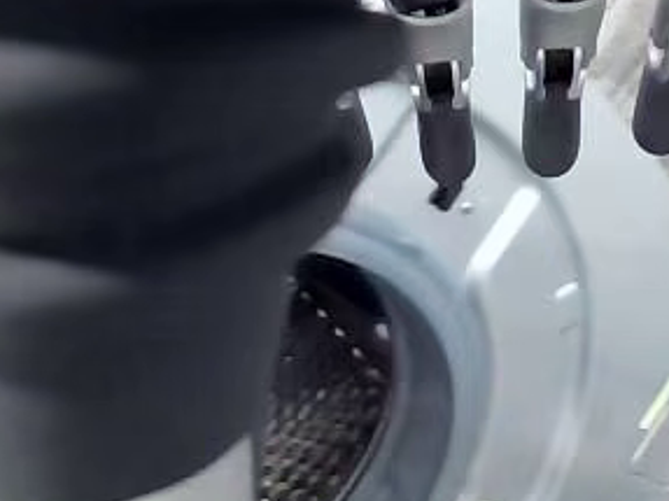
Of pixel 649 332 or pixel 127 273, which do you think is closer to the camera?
pixel 127 273

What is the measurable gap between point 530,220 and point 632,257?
0.295ft

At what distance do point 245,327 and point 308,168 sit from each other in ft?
0.052

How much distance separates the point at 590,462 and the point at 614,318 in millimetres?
108

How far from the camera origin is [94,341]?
0.062m

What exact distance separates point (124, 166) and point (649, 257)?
41.7 cm

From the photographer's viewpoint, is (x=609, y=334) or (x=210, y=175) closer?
(x=210, y=175)

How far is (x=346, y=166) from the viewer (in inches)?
2.71

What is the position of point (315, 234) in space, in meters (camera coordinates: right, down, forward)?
(-0.002, -0.002, 0.071)

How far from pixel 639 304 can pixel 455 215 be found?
0.539ft

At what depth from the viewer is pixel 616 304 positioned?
0.419 m

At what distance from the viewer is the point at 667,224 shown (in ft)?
1.374

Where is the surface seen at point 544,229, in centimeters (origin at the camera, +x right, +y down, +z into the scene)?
(11.0, -1.1, 37.4)

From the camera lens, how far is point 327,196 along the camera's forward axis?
0.069m

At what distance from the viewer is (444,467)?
405 mm

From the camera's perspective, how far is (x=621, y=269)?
41.2 centimetres

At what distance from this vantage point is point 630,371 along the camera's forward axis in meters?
0.449

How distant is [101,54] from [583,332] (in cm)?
40.2

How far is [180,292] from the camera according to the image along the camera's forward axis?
2.49 inches

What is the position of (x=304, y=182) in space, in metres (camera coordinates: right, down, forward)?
(-0.003, -0.006, 0.065)

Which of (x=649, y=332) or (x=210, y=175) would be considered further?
(x=649, y=332)
